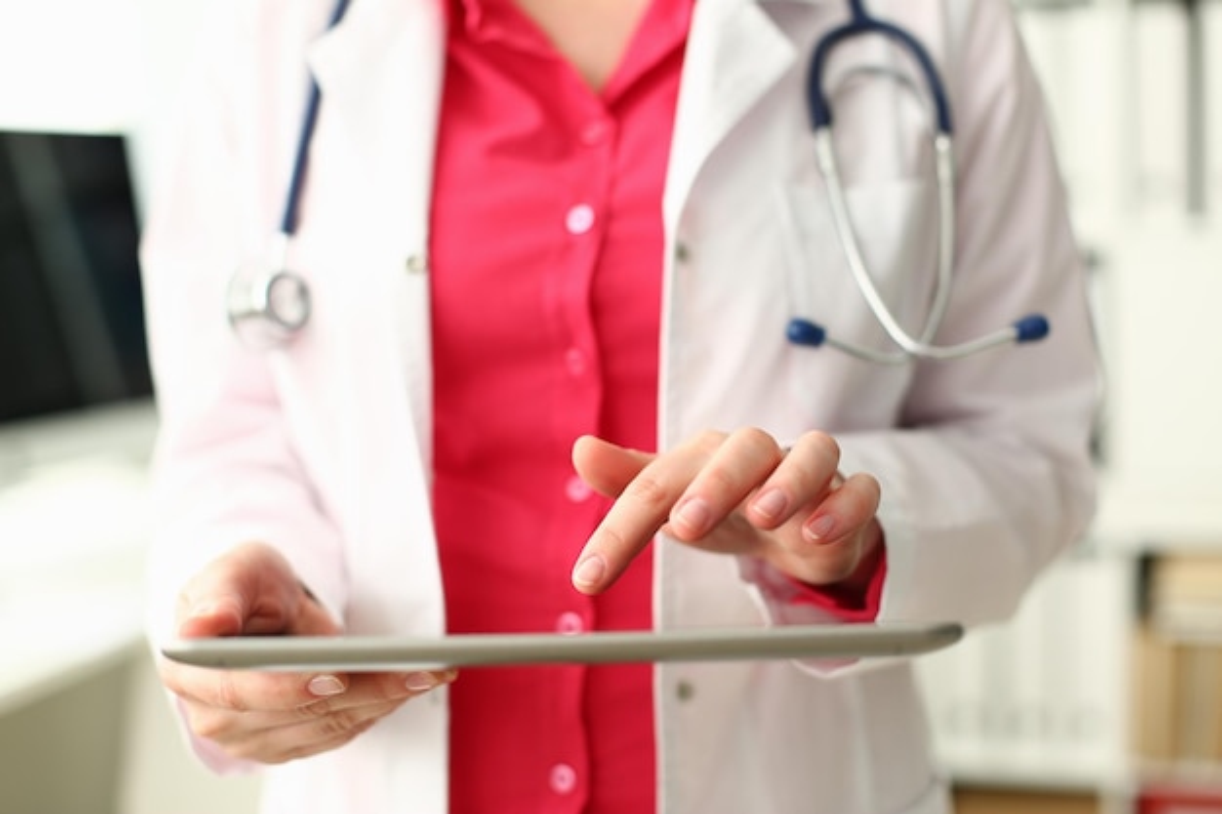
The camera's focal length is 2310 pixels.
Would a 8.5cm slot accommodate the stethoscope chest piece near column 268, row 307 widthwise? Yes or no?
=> yes
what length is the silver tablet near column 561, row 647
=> 23.4cm
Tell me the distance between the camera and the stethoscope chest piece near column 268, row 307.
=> 95.2cm
